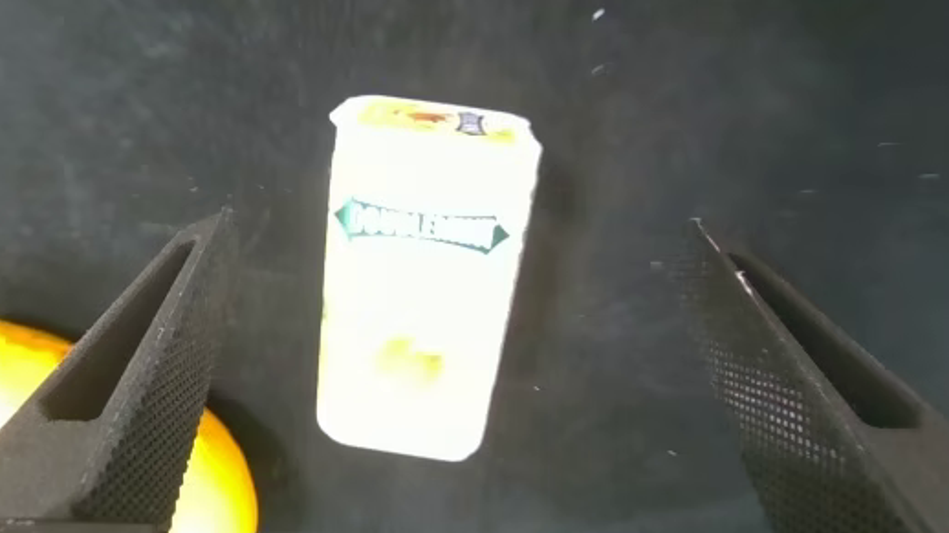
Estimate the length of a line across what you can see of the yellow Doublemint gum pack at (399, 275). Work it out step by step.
True span ~ 4.1 cm
Edges: (324, 266), (511, 290)
Span in the image = sqrt((511 - 324)**2 + (290 - 266)**2) = 189 px
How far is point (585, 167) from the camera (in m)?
0.152
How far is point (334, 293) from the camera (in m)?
0.130
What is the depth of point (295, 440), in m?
0.196
